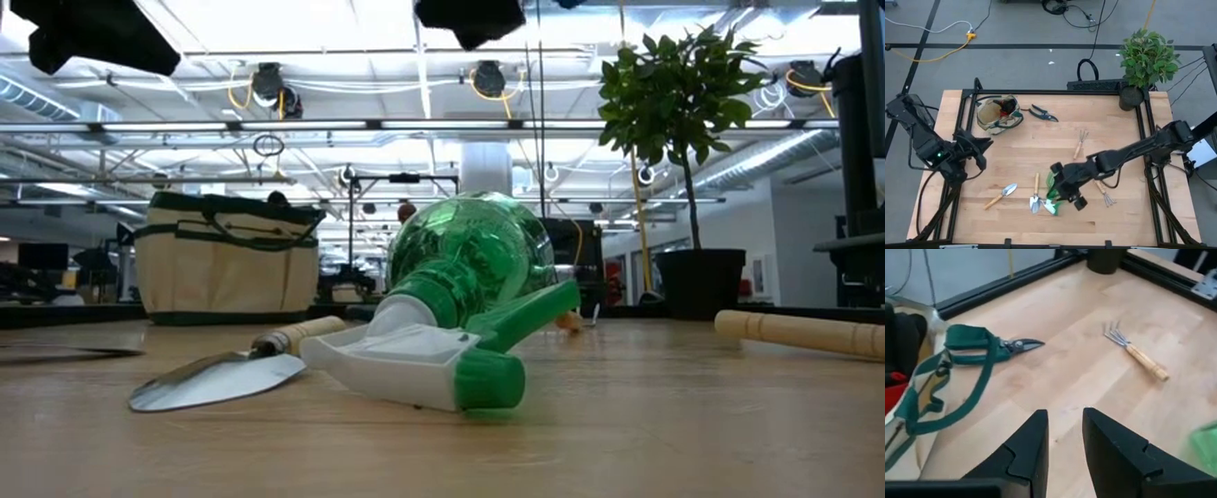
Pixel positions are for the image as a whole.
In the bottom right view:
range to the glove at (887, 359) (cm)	27.4
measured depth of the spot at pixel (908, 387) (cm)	21.5
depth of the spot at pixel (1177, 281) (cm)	73.8
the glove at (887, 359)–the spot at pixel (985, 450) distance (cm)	15.5
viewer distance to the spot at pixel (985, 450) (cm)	34.5
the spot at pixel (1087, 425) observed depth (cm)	9.8
